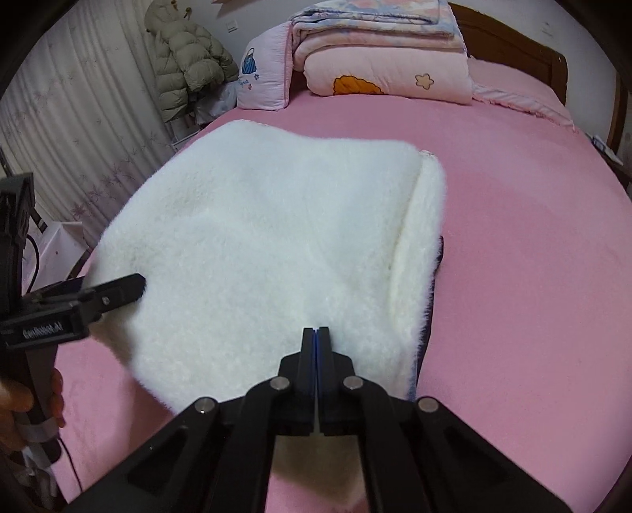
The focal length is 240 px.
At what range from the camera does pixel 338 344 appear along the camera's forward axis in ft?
0.342

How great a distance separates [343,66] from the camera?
622 millimetres

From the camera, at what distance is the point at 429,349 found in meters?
0.210

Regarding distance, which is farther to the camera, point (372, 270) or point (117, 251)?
point (117, 251)

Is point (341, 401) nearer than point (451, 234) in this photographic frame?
Yes

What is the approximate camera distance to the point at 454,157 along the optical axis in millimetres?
393

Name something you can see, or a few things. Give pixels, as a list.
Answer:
- black cable (72, 464)

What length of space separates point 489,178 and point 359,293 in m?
0.418

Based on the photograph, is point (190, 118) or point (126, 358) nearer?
point (126, 358)

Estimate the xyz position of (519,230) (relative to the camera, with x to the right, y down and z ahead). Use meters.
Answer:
(0.307, -0.060, 0.265)

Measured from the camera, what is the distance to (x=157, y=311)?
0.129 meters

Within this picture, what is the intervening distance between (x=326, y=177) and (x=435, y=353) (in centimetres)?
19.1

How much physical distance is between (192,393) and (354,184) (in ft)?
0.566

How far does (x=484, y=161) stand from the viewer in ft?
1.223

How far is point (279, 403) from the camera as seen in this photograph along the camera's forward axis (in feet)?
0.225

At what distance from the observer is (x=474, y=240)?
0.894ft

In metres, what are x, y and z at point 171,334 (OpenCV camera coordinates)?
(-0.087, 0.039, 0.122)

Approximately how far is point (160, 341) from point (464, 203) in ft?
1.337
